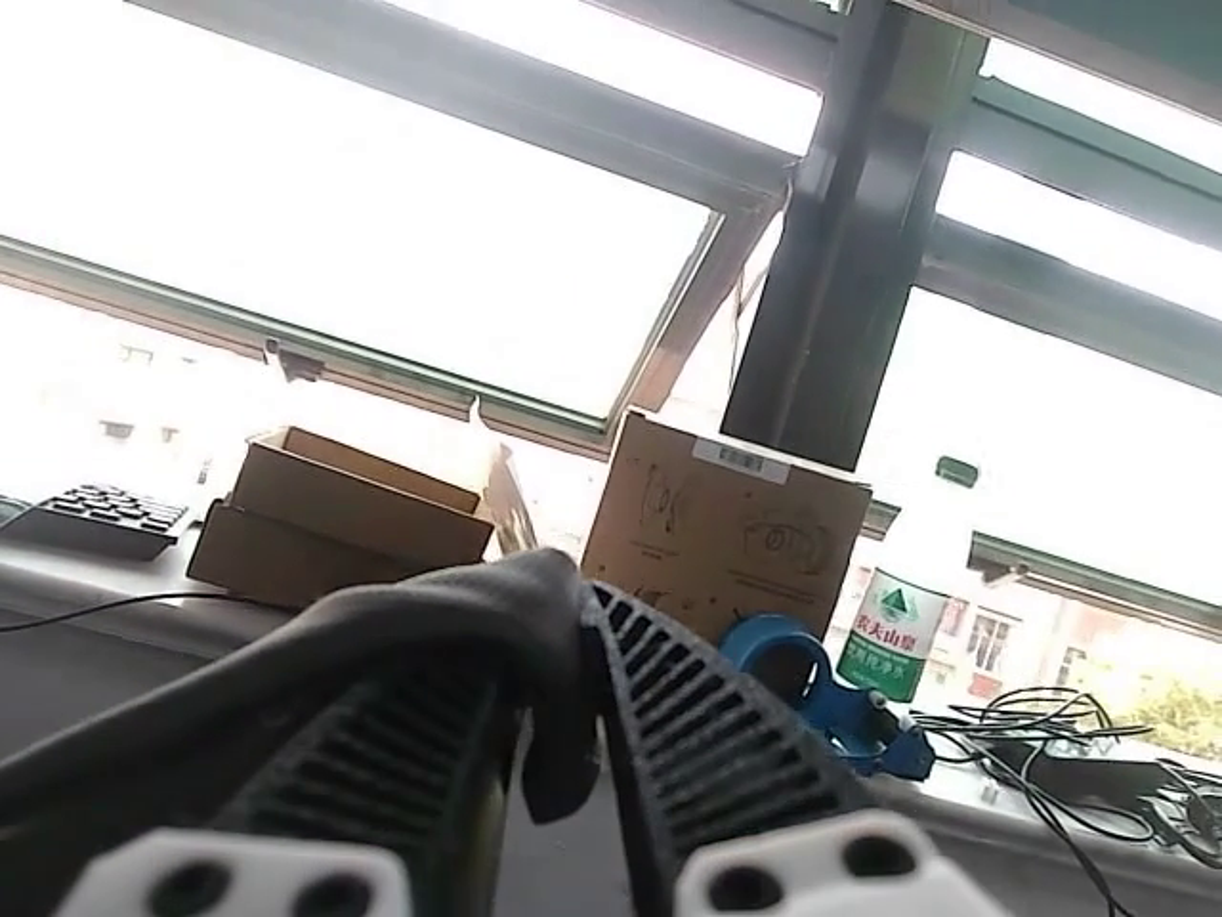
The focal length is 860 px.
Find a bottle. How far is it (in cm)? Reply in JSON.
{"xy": [892, 640], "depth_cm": 55.1}
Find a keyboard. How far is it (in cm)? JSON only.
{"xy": [96, 516], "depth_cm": 57.8}
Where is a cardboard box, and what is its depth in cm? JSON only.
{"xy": [736, 524], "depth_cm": 56.9}
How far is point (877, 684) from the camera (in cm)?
55.4
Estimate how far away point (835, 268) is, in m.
0.636
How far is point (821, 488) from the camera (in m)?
0.558
